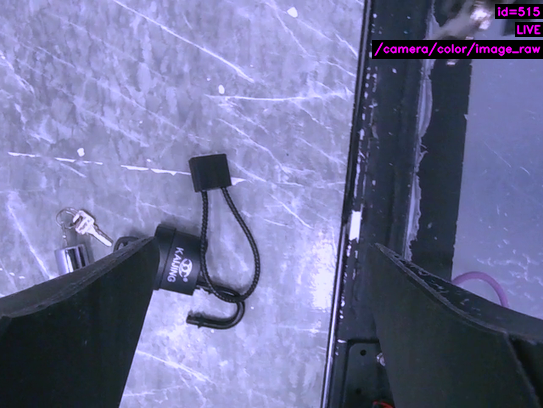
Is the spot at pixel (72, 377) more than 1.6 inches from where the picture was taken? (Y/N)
Y
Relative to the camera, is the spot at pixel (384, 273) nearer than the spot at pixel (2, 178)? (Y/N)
Y
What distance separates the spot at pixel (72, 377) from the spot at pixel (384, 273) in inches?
3.7
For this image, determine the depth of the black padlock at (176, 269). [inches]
12.8
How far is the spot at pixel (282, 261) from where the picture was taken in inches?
14.4
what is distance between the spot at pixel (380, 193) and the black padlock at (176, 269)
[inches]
8.5
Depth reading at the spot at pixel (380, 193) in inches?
14.9
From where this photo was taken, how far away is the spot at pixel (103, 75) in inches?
13.4
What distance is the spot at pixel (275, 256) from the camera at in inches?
14.4
